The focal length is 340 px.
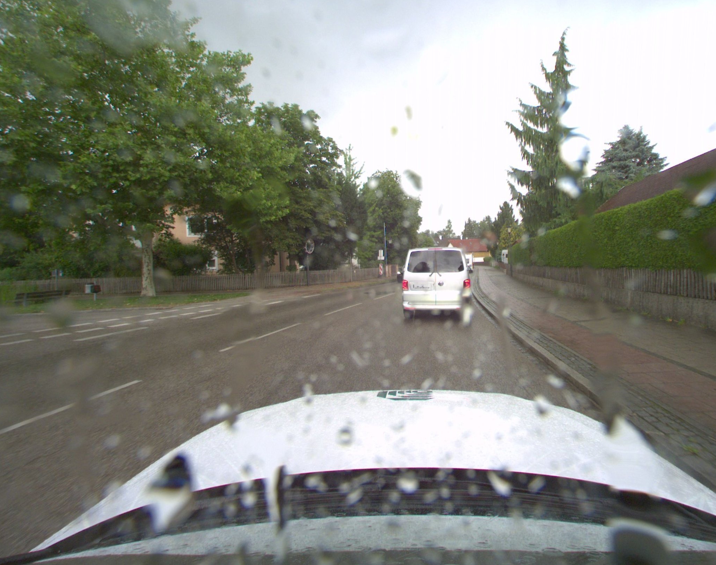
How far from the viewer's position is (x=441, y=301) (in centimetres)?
845

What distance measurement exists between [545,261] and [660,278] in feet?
26.5

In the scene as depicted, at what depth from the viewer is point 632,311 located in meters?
7.45

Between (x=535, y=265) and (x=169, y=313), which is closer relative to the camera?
(x=169, y=313)

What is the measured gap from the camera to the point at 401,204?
139ft

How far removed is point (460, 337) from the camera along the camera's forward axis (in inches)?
323

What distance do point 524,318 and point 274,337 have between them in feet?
19.0

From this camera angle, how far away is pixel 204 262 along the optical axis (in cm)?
2377

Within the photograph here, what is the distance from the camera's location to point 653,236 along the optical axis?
21.8ft

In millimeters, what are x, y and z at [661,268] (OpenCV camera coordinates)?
(6573, -276, 6552)

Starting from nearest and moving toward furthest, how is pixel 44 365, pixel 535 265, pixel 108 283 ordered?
pixel 44 365
pixel 535 265
pixel 108 283

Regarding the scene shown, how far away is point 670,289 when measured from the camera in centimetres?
632

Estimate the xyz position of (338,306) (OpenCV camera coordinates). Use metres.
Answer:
(-0.65, 0.84, 12.85)

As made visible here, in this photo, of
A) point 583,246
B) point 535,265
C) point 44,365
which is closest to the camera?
point 44,365

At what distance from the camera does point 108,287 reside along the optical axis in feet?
75.3

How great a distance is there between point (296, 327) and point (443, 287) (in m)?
3.80

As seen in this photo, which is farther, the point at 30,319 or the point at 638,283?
the point at 30,319

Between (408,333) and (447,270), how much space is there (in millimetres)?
1884

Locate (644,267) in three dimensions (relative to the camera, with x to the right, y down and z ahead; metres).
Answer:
(6.69, -0.32, 7.09)

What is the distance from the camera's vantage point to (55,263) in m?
23.7

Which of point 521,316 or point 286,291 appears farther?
point 286,291

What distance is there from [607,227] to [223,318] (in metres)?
11.3

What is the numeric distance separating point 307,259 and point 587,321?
18490 mm
